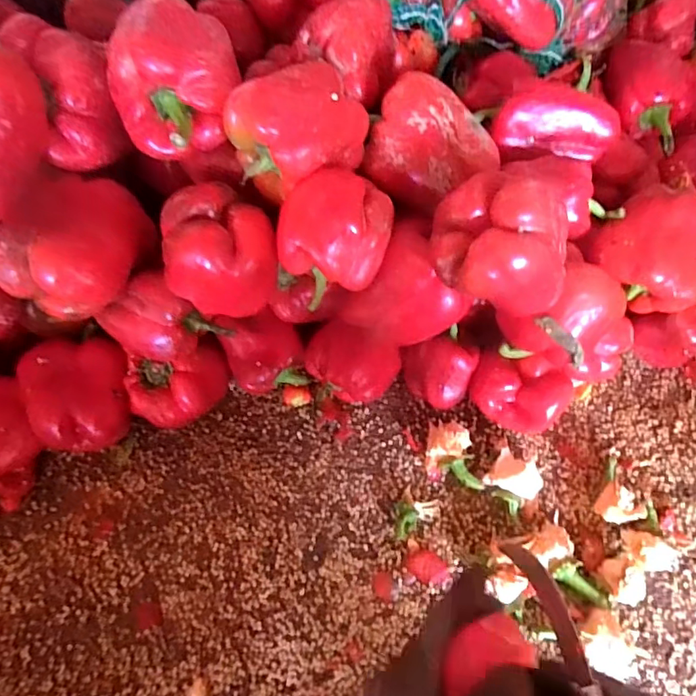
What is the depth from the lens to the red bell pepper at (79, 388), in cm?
51.8
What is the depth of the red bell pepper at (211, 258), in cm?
41.6
